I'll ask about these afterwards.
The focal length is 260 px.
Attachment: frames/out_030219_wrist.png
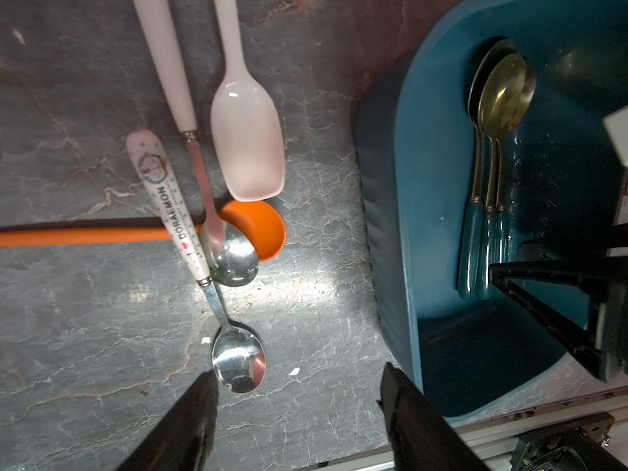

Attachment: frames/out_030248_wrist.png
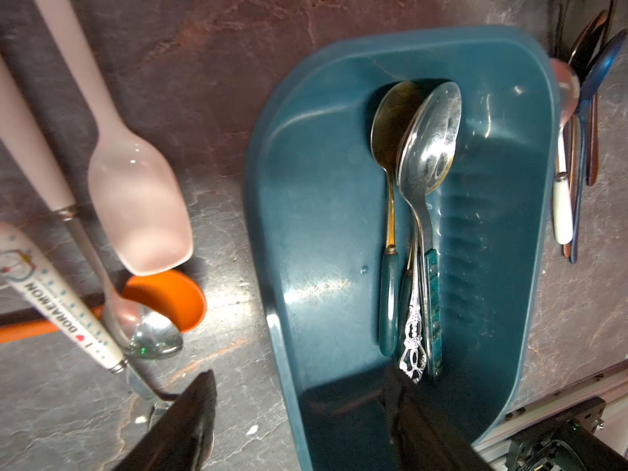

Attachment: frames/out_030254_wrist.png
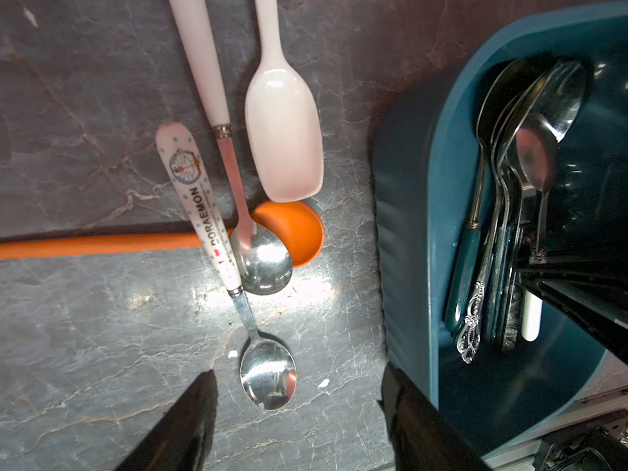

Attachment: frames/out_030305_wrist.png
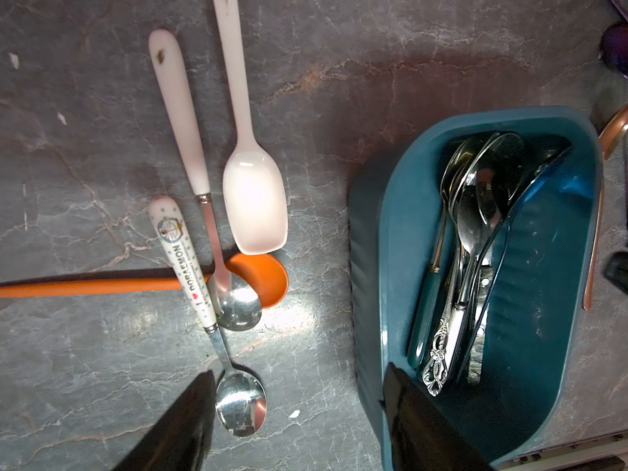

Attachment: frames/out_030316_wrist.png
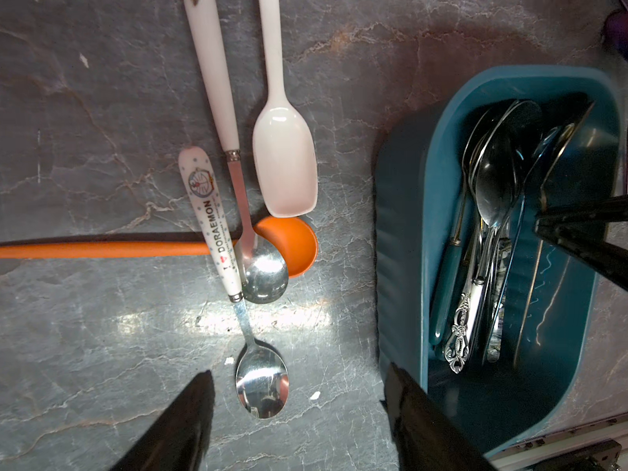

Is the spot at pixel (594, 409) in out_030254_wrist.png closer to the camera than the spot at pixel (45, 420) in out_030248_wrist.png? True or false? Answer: false
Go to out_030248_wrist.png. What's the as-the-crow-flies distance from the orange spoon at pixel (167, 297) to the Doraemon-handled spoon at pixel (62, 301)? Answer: approximately 43 mm
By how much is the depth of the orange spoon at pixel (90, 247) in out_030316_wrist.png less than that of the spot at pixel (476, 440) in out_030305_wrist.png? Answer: 88 mm
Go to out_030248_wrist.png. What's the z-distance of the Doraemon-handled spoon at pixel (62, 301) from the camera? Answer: approximately 113 mm
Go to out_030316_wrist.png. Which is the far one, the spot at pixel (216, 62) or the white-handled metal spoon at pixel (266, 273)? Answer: the white-handled metal spoon at pixel (266, 273)
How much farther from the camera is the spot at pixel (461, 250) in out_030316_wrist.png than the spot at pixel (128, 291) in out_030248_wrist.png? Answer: 92 mm
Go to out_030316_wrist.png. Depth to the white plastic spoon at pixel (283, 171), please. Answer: approximately 157 mm
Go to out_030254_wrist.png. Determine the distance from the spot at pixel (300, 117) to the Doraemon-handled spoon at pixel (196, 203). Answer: approximately 65 mm
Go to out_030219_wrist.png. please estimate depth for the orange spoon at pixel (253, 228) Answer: approximately 163 mm
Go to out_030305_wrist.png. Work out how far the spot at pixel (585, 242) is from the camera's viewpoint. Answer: approximately 189 mm
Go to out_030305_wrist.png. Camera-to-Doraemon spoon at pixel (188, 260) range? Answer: approximately 149 mm
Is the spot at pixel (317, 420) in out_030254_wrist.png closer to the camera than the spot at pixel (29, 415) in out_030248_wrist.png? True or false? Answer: false
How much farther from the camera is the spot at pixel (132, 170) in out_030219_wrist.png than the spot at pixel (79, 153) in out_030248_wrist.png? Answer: 24 mm
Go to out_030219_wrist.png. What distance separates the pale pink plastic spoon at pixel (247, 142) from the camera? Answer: approximately 146 mm
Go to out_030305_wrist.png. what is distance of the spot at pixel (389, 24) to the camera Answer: approximately 179 mm
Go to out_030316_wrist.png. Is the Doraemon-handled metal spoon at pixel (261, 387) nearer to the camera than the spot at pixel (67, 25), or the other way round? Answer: the spot at pixel (67, 25)
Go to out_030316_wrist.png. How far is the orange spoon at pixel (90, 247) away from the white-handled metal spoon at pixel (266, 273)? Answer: approximately 96 mm
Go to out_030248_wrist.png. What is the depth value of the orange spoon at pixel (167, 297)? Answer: approximately 140 mm
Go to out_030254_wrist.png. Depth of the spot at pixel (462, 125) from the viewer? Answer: approximately 183 mm
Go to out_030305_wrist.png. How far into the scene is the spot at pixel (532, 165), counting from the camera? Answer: approximately 198 mm
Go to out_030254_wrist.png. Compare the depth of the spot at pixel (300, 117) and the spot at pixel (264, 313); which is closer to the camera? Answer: the spot at pixel (300, 117)
